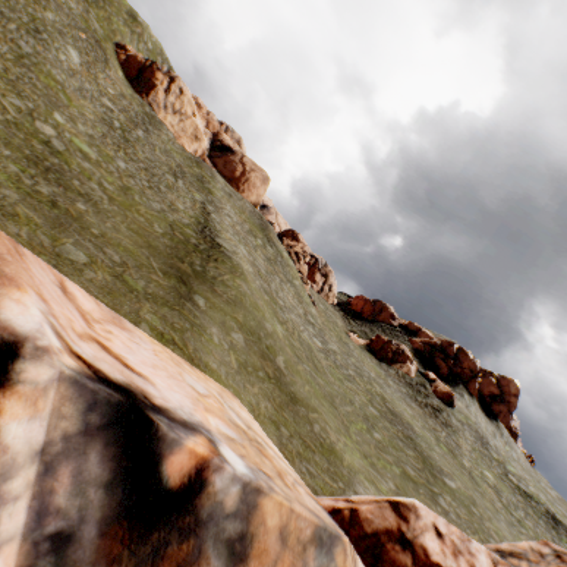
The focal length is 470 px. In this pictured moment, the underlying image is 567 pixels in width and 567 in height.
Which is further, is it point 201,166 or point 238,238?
point 201,166

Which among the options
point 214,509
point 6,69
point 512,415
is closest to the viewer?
point 214,509

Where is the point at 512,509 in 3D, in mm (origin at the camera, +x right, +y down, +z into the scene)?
(19684, 19267, 39091)

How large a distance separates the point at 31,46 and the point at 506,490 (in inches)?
2115

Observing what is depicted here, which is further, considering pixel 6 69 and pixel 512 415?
pixel 512 415

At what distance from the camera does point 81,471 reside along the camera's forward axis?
302 cm

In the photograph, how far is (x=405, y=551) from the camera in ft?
33.3

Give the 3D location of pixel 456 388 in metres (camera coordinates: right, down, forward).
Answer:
(22.36, 13.45, 58.71)

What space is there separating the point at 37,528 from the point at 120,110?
47.5m

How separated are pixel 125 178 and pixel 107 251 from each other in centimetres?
1255

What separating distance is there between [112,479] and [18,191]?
21428mm

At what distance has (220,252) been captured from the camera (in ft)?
108

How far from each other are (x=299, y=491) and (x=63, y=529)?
2.46m

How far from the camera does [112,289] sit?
19585mm

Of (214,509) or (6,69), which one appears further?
(6,69)

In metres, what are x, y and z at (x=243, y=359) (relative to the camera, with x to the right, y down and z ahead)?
(-1.81, 3.67, 23.45)

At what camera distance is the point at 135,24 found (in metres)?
72.0

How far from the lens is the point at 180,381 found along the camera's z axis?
5.40m

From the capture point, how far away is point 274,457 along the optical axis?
18.0 feet

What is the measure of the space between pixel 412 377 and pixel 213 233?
30470mm

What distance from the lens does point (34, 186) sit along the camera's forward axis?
22.6m

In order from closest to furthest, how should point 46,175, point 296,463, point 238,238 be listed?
point 296,463 < point 46,175 < point 238,238

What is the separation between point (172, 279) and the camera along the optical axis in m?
24.3
